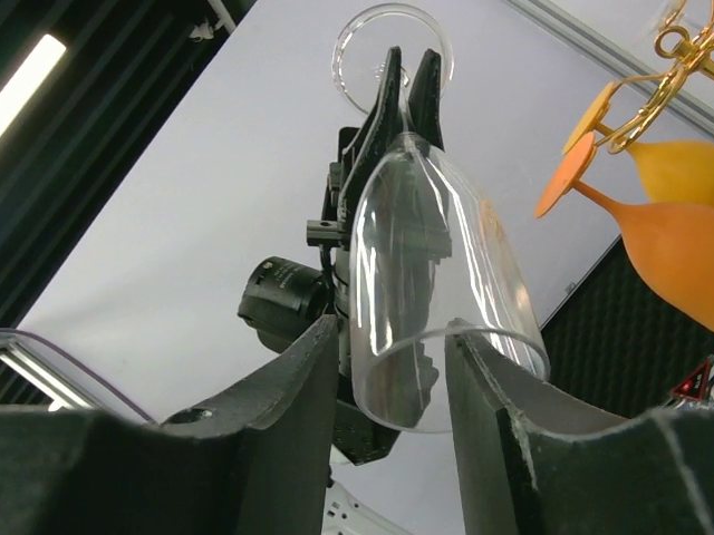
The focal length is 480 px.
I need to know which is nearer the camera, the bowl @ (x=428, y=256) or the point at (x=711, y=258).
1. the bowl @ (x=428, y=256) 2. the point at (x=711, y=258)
1
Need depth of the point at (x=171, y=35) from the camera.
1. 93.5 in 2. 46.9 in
1
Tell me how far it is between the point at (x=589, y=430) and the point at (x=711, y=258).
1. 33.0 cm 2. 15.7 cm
1
